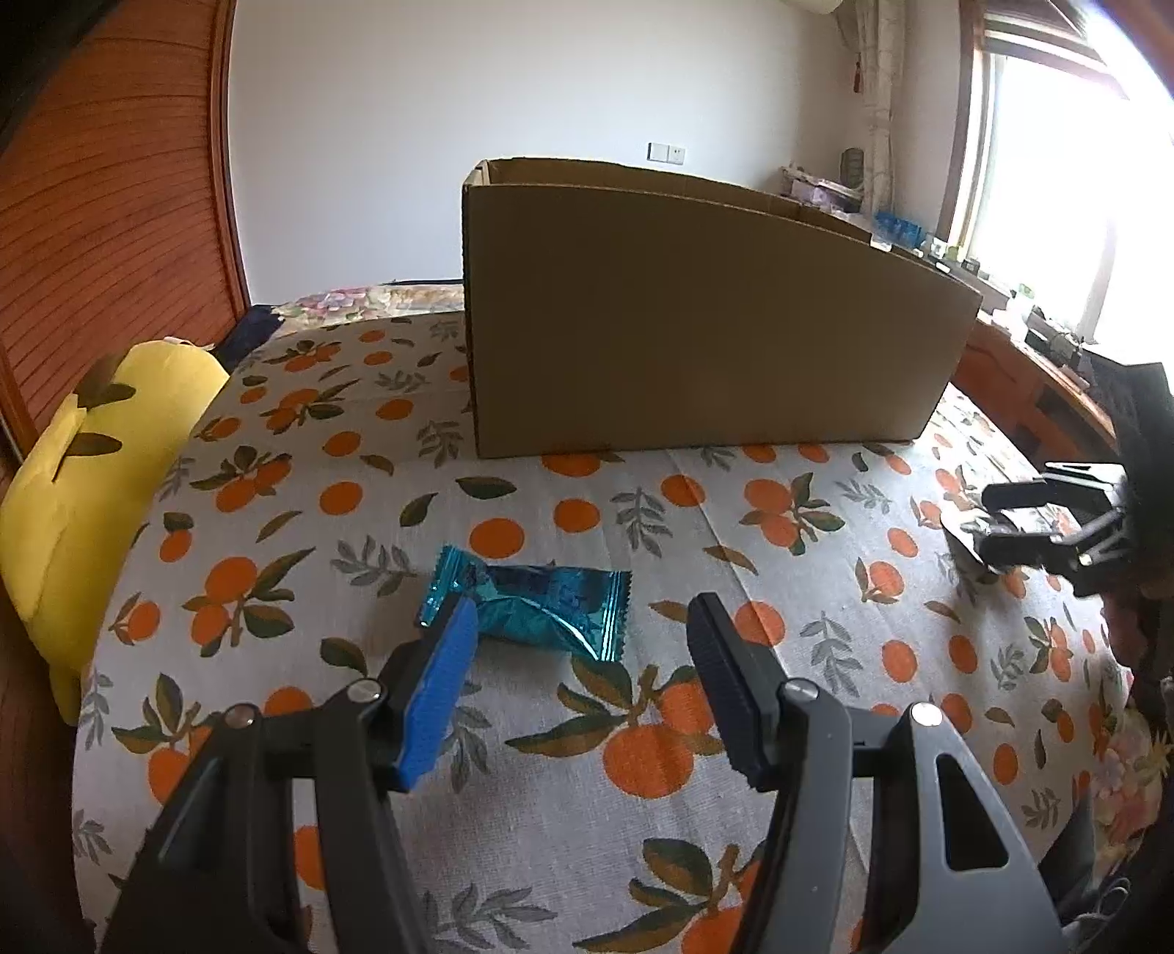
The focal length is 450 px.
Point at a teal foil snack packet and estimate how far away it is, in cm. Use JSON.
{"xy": [529, 600], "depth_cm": 13.5}
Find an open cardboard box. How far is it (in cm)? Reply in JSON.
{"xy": [698, 323], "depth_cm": 17.2}
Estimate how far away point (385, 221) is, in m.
1.506
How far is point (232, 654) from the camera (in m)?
0.118
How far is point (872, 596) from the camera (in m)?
0.163
